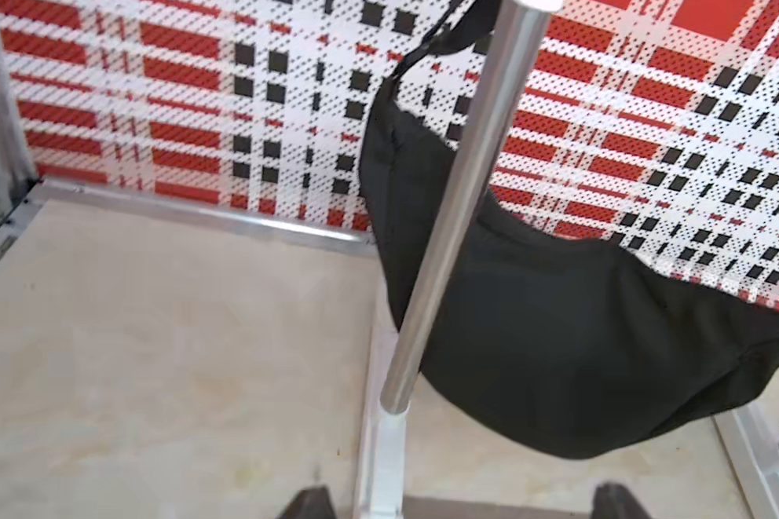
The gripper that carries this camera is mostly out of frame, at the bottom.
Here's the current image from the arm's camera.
[request] Is the gripper to the left of the black bag at pixel (576, 319) in the image? Write 1 for yes and 0 for no.
[reply] 1
[request] Is the rack pole at pixel (454, 206) at a distance of less than 10 centimetres from the tips of the gripper fingers? Write 1 for yes and 0 for no.
[reply] 0
